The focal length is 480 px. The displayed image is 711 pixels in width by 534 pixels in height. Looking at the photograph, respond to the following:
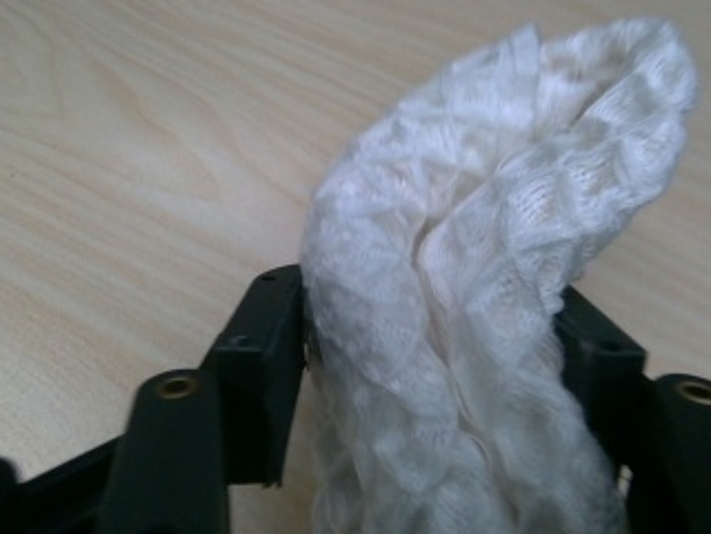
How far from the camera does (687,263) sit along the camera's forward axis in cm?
15.9

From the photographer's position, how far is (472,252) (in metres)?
0.09

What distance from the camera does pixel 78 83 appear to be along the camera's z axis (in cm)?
15.7

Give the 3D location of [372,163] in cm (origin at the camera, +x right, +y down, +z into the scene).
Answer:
(0.3, -2.1, 9.8)

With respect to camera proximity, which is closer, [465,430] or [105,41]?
[465,430]

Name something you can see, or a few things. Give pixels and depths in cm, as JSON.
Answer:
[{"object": "bunched cloth", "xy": [507, 167], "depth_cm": 9.1}]

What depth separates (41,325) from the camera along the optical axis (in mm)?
119

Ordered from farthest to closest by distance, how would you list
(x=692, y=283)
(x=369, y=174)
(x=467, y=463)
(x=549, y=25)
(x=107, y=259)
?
(x=549, y=25), (x=692, y=283), (x=107, y=259), (x=369, y=174), (x=467, y=463)

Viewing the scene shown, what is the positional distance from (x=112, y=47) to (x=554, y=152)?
155mm

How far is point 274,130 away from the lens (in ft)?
0.52

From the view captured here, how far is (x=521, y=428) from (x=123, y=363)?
93mm

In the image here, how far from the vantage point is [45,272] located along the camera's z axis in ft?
0.41

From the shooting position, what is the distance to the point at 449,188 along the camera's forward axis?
0.10 m

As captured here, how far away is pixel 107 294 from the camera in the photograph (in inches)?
4.93

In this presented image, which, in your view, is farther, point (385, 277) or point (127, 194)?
point (127, 194)

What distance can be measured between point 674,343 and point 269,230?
125 millimetres

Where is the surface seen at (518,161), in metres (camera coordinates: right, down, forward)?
(0.031, -0.020, 0.091)
